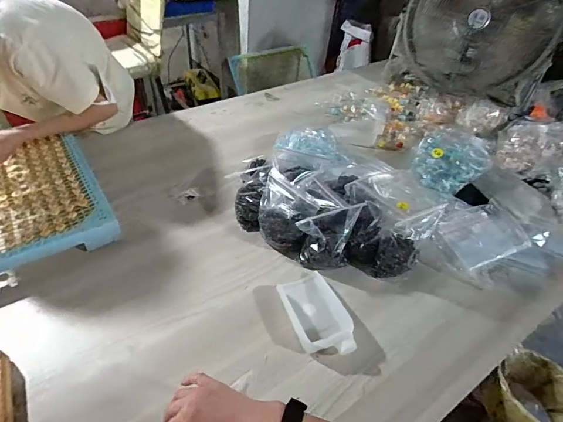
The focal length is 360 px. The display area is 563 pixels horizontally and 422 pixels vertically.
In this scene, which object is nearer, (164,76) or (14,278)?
(14,278)

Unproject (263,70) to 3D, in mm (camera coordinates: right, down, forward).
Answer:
(-108, -825, 2133)

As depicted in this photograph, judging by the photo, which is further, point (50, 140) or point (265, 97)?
point (265, 97)

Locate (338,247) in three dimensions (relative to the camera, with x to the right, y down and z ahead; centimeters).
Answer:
(12.5, 7.9, 79.3)

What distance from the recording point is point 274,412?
0.405 m

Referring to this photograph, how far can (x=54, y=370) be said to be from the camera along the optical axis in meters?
0.664

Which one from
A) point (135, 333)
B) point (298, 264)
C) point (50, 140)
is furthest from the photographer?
point (50, 140)

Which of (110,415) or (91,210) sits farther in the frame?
(91,210)

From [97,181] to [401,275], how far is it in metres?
0.787

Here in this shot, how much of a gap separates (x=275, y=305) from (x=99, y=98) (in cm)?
66.5

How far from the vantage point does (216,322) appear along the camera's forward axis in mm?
750

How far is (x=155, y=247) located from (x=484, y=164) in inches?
34.53

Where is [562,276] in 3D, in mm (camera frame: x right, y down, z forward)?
(663, 156, 859)

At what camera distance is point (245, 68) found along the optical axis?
2.076m

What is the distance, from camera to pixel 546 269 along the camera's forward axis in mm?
862

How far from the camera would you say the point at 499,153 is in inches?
44.18

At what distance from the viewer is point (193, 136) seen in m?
1.147

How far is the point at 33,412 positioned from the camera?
24.59 inches

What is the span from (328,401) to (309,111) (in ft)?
3.196

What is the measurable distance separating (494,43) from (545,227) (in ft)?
2.582

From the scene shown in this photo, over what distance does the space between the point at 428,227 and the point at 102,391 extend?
72.6 cm

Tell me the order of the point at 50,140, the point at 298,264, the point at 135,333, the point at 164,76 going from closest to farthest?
1. the point at 135,333
2. the point at 298,264
3. the point at 50,140
4. the point at 164,76

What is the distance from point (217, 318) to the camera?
755mm
